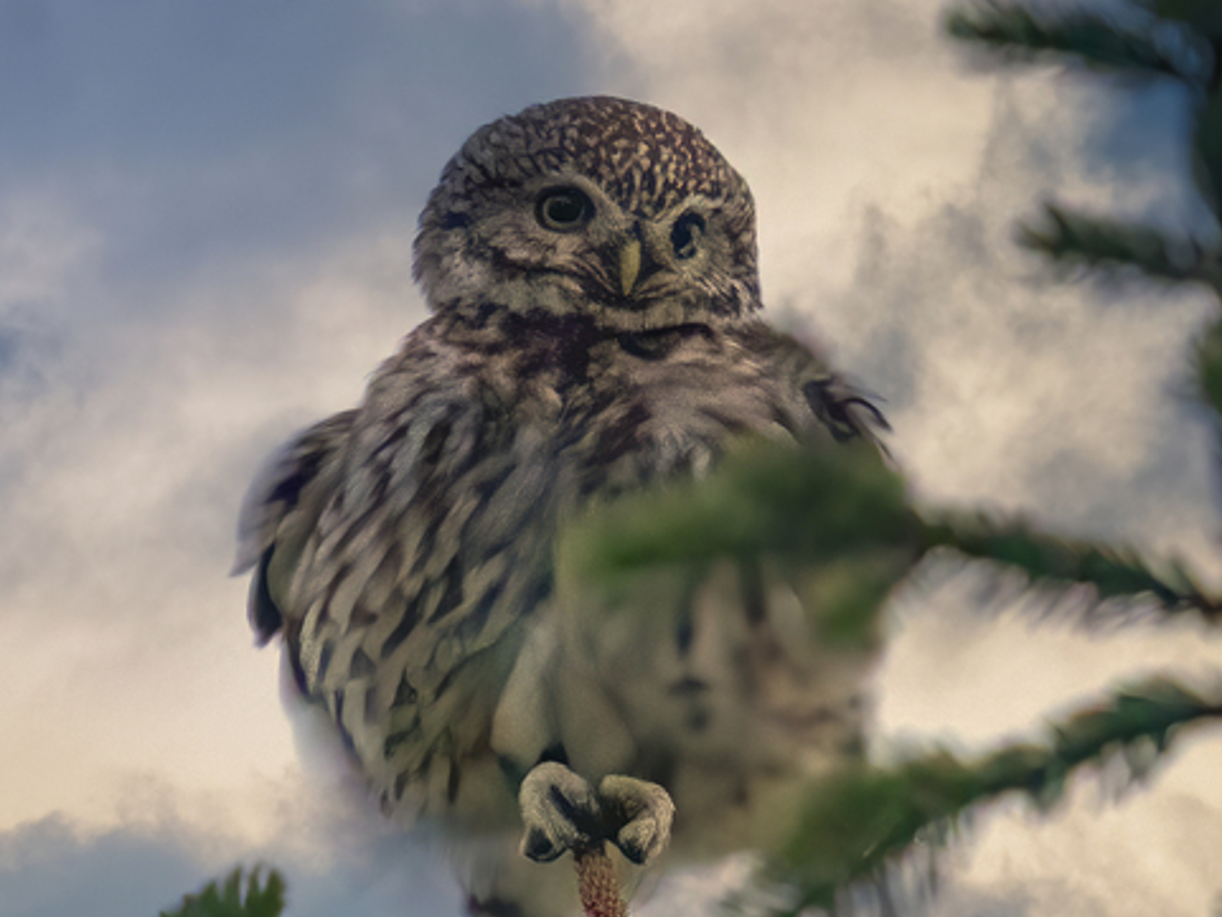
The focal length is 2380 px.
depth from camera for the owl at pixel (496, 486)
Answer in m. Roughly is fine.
Depth: 0.62 meters.
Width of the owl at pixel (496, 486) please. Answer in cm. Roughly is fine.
It's about 17 centimeters across.
